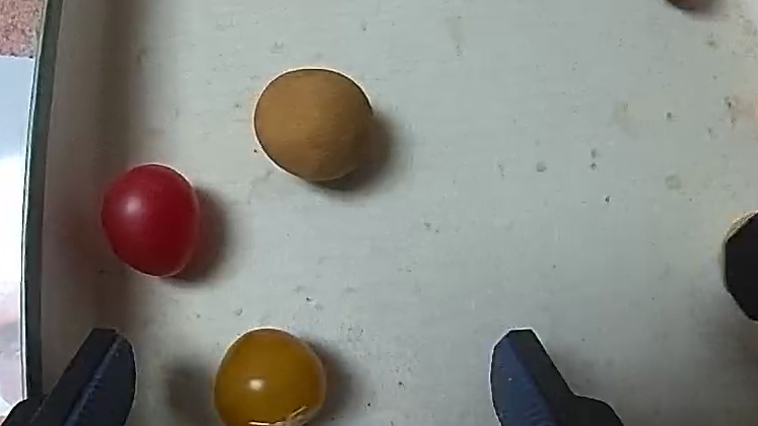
**Width of the red cherry tomato @ x=150, y=207 greater than 9 mm? Answer yes or no.**
yes

